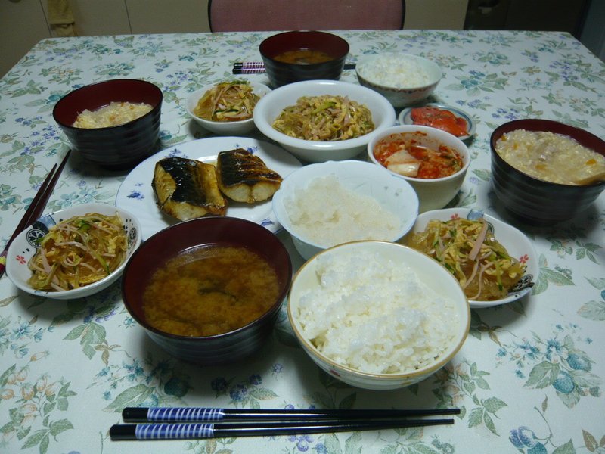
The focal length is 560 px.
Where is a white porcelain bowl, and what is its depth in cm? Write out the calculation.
Pixel: (386, 261)
Edges: (287, 303), (469, 317)
Size in the image = sqrt((469 - 287)**2 + (317 - 303)**2) = 183 px
Physical size ~ 12.0 cm
Depth = focal length * physical size / size in the image = 560 * 12.0 / 183 = 36.7 cm
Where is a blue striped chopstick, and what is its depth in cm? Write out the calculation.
Pixel: (260, 428)
Edges: (109, 431), (451, 422)
Size in the image = sqrt((451 - 109)**2 + (431 - 422)**2) = 342 px
Physical size ~ 21.5 cm
Depth = focal length * physical size / size in the image = 560 * 21.5 / 342 = 35.2 cm
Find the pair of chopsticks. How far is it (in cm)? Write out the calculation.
Pixel: (266, 422)
Edges: (112, 428), (457, 413)
Size in the image = sqrt((457 - 112)**2 + (428 - 413)**2) = 345 px
Physical size ~ 22.1 cm
Depth = focal length * physical size / size in the image = 560 * 22.1 / 345 = 35.9 cm
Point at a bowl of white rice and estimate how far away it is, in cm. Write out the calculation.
Pixel: (378, 313)
Edges: (287, 300), (467, 330)
Size in the image = sqrt((467 - 287)**2 + (330 - 300)**2) = 182 px
Physical size ~ 11.8 cm
Depth = focal length * physical size / size in the image = 560 * 11.8 / 182 = 36.3 cm
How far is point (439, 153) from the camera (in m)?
0.526
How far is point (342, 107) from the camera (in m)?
0.583
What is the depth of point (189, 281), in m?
0.410
